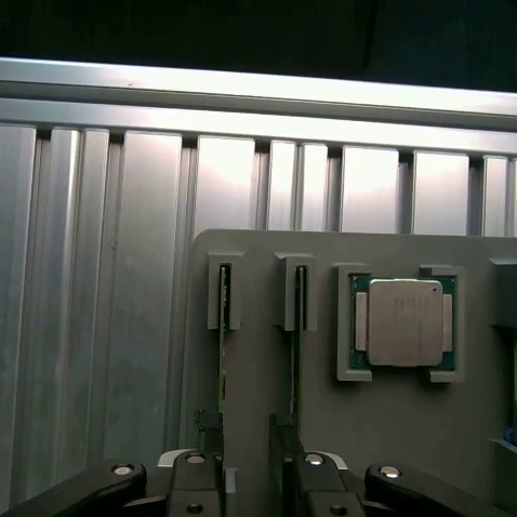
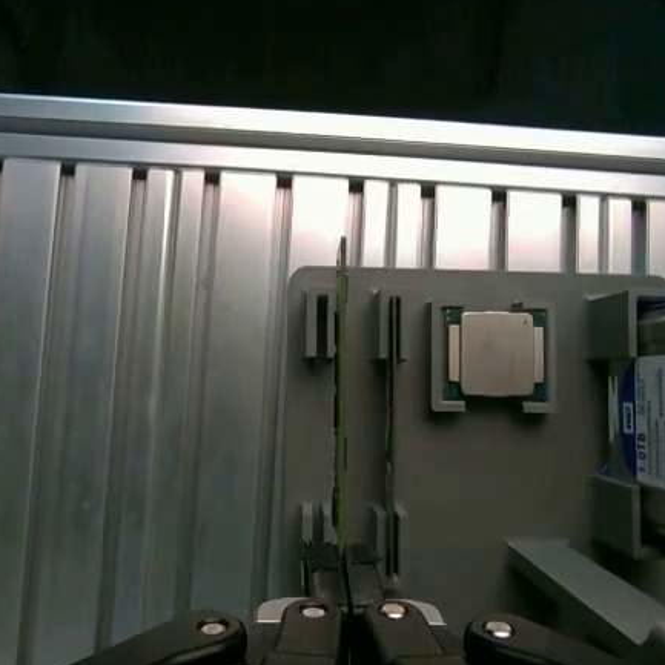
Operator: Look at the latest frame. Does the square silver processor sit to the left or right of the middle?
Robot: Right.
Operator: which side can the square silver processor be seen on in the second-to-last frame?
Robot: Right.
